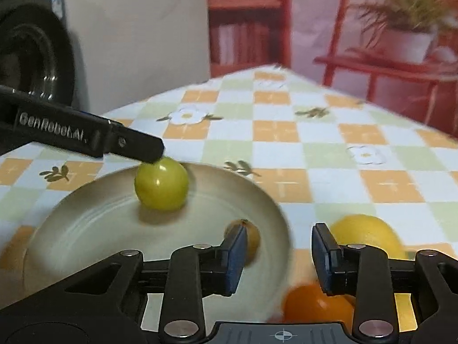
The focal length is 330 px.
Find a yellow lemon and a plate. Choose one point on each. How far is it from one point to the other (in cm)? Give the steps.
Yellow lemon: pixel (160, 183), depth ≈ 24.7 cm
Plate: pixel (100, 219), depth ≈ 25.0 cm
Gap in the image plane ≈ 6.8 cm
Depth gap = 25.0 − 24.7 = 0.3 cm
Straight-line distance = √(gap in the image plane² + depth gap²) = √(6.8² + 0.3²) = 6.8 cm
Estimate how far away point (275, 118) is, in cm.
44.2
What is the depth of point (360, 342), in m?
0.055
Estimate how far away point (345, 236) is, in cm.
19.7
